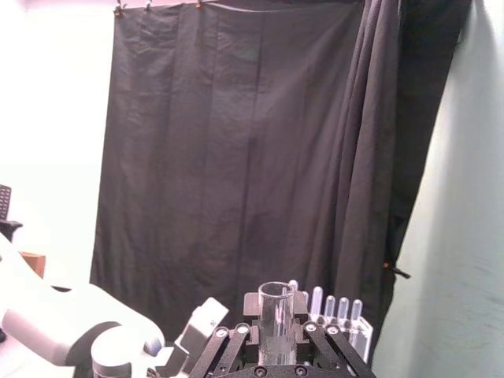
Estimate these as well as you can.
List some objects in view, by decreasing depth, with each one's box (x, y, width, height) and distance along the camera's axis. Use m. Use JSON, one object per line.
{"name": "black office chair", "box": [0, 185, 22, 158], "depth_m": 2.062}
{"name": "black curtain", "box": [91, 0, 365, 339], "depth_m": 1.246}
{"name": "black clamp", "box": [384, 262, 27, 18], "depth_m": 1.099}
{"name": "black curtain", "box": [372, 0, 99, 350], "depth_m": 1.052}

